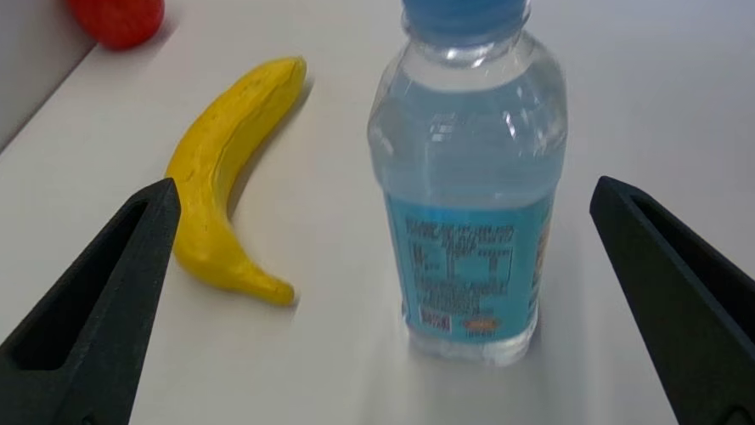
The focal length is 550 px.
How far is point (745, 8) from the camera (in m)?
0.374
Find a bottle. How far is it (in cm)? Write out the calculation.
Location: (465, 133)
Endpoints: (369, 119), (564, 151)
Size in pixels = sqrt((564 - 369)^2 + (151 - 119)^2) = 198 px
Real size ≈ 5.8 cm
Distance from the camera = focal length * real size / size in pixels = 550 * 5.8 / 198 = 16.1 cm
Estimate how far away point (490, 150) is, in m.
0.152
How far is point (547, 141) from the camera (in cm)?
15.5
